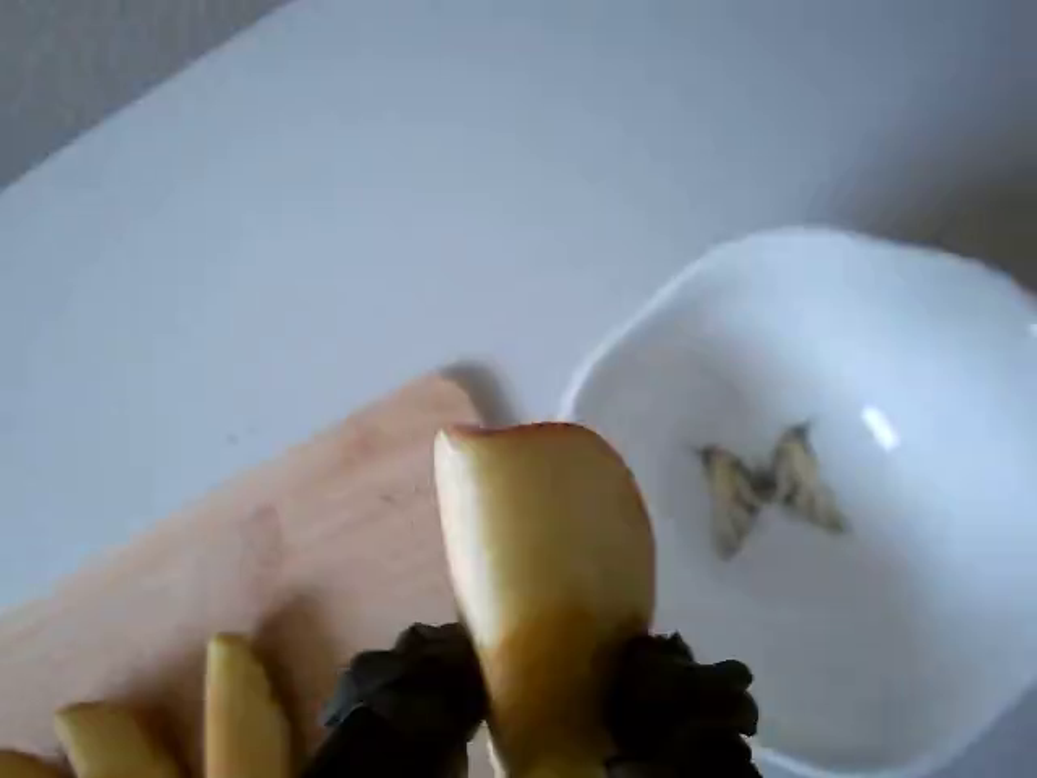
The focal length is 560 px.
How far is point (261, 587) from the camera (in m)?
0.237
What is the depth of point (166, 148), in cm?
29.4
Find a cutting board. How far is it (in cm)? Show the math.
Position in the image: (324, 551)
Edge pixels: (196, 505), (320, 714)
Size in the image = sqrt((320 - 196)^2 + (714 - 505)^2) = 243 px
True size ≈ 10.4 cm
Depth = focal length * true size / size in the image = 560 * 10.4 / 243 = 24.0 cm
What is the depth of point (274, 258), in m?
0.269
